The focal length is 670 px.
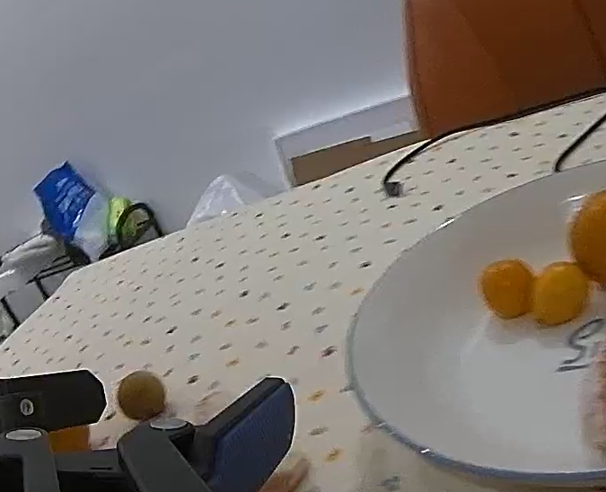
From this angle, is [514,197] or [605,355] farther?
[514,197]

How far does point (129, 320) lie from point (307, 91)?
55.13 inches

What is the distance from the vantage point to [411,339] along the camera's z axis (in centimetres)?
27.2

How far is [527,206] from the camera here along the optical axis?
12.35 inches

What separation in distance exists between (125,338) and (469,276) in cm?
27.3

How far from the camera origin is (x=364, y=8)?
5.503ft

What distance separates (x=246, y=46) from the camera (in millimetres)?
1797

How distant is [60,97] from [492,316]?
198.5 cm

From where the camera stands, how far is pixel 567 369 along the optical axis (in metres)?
0.24

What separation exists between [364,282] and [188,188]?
5.561 ft

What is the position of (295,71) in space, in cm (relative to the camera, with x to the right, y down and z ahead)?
(-2.9, -47.3, 179.5)

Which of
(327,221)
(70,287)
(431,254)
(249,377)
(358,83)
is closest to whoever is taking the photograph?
(431,254)

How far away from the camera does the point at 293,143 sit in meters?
1.85

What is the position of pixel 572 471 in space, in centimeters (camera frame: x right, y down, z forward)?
(6.6, 5.8, 15.3)

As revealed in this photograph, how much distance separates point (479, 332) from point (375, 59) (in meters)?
1.54

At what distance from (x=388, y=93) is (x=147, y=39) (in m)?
0.72

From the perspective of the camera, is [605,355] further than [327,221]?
No

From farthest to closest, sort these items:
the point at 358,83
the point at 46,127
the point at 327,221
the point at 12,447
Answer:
the point at 46,127 → the point at 358,83 → the point at 327,221 → the point at 12,447

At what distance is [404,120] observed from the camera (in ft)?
5.74

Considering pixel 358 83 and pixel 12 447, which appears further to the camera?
pixel 358 83

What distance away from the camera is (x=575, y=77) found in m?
0.66

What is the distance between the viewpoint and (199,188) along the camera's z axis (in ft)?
6.62

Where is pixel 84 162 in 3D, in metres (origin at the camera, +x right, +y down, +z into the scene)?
(-0.713, -0.262, 2.082)
